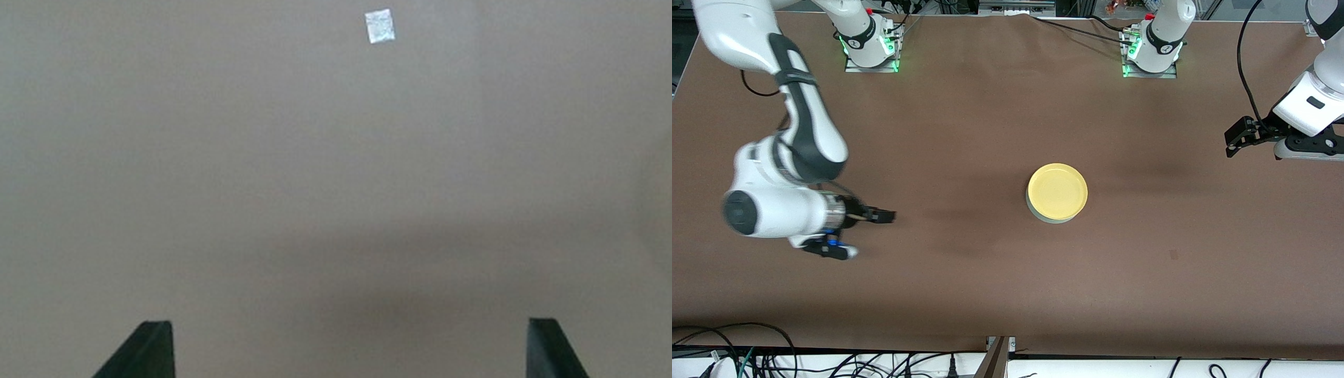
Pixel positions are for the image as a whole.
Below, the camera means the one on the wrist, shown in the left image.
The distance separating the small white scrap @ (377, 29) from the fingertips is 42.3 centimeters.
